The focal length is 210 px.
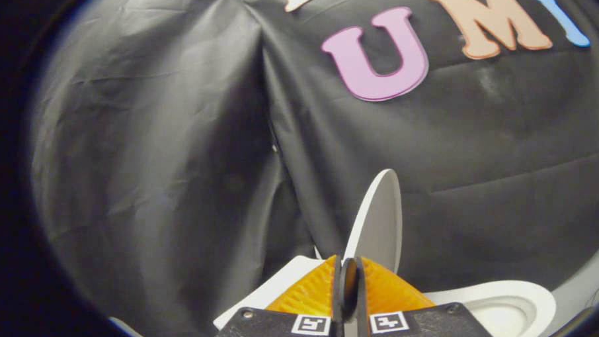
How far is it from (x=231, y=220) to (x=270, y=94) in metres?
0.445

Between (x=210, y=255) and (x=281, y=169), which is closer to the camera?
(x=210, y=255)

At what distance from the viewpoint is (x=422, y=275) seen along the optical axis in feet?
1.596

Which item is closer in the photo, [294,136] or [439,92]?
[439,92]

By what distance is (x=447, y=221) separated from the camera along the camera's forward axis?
0.440 metres

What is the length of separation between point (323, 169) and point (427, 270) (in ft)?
1.533

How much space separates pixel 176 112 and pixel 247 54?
13.42 inches

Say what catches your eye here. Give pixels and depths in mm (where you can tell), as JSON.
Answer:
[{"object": "seat", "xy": [521, 306]}, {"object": "black cloth wall", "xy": [174, 137], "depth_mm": 385}, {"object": "lid", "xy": [378, 224]}]

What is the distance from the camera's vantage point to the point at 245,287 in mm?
339

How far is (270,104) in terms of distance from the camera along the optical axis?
62.3 centimetres

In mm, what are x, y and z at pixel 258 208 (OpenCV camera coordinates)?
(-92, 98, 450)

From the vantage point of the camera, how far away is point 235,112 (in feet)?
1.631

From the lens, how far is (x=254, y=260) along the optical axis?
381 millimetres

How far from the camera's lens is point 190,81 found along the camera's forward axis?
45.2 cm

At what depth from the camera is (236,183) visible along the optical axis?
1.449 ft

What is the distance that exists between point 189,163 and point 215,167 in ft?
0.190

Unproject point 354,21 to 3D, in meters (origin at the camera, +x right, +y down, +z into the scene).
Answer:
(0.135, -0.528, 0.497)

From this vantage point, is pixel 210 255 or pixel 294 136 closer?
pixel 210 255
